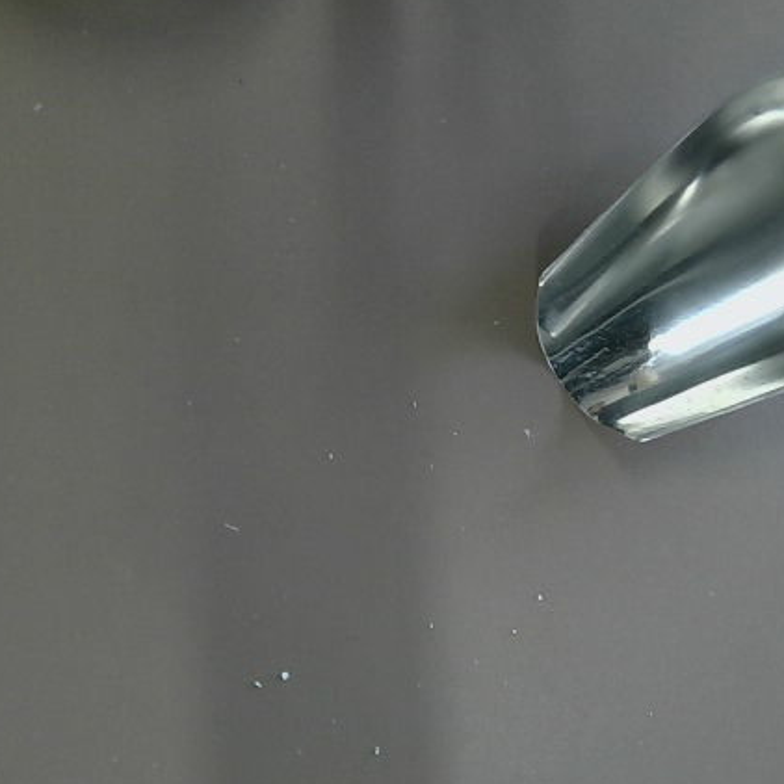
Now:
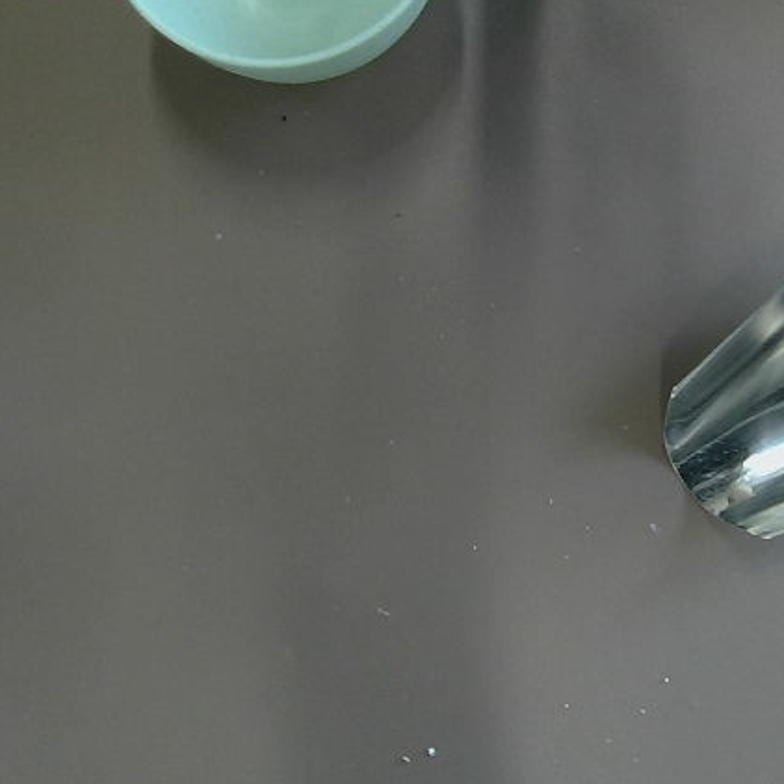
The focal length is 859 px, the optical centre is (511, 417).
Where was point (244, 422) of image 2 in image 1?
[70, 316]
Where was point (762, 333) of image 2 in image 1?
[643, 211]
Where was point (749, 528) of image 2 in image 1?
[628, 431]
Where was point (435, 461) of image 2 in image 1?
[286, 359]
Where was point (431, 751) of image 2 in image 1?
[285, 676]
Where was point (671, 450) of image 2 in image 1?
[545, 344]
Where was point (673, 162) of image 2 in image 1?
[552, 18]
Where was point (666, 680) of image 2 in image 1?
[540, 598]
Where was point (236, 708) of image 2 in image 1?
[70, 632]
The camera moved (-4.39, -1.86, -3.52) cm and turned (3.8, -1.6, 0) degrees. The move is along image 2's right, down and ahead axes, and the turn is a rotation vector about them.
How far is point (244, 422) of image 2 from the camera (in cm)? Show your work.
Match in image 1: (70, 316)
Lens distortion: small
Corrected for the turn = (70, 316) rotated by (-3.8, 1.6, 0) degrees = (102, 374)
Parallax in x = 102 − 244 = -142 px
Pixels from centre = 102 − 511 = -409 px
Depth = (focal length × move right − pixels from centre × move ahead) ÷ parallax = (859 × (-4.39) − (-409) × (-3.52)) ÷ (-142) = (-3771.01 − 1439.68) ÷ (-142) = -5210.69 ÷ (-142) = 36.7 cm
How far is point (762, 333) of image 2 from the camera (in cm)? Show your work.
Match in image 1: (643, 211)
Lens distortion: small
Corrected for the turn = (643, 211) rotated by (-3.8, 1.6, 0) degrees = (666, 270)
Parallax in x = 666 − 762 = -96 px
Pixels from centre = 666 − 511 = 155 px
Depth = (focal length × move right − pixels from centre × move ahead) ÷ parallax = (859 × (-4.39) − 155 × (-3.52)) ÷ (-96) = (-3771.01 − (-545.6)) ÷ (-96) = -3225.41 ÷ (-96) = 33.6 cm
